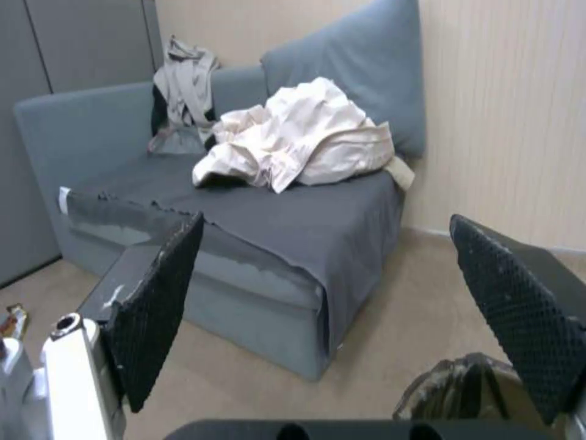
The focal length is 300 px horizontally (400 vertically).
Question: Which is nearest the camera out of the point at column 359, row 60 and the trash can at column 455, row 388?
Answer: trash can at column 455, row 388

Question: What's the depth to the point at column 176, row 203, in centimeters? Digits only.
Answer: 86.8

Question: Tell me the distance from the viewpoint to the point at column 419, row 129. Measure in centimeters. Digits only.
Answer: 105.9

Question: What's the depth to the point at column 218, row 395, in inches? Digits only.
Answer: 28.5

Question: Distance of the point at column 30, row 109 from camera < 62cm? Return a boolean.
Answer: false

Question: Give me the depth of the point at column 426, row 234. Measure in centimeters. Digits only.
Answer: 121.5

